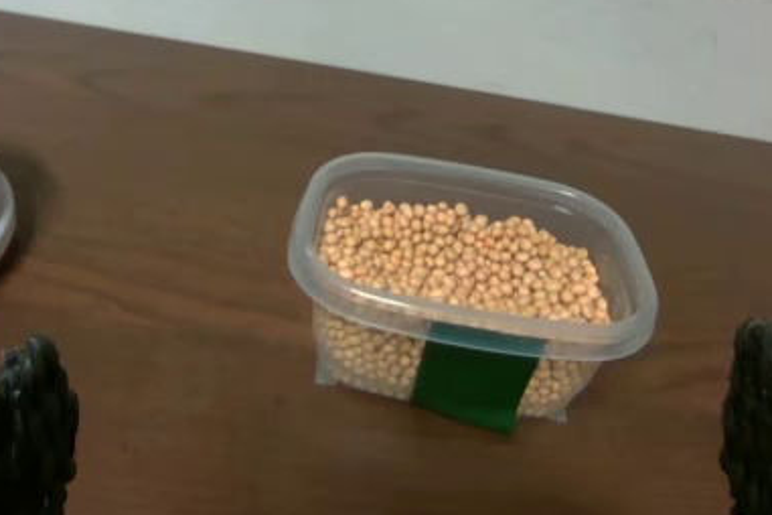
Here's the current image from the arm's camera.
Looking down the gripper's axis, how far ahead of the tips is the tub at pixel column 619, row 325?
about 0.140m
The gripper must shift which way to line up with the tub at pixel column 619, row 325, left or right?
right
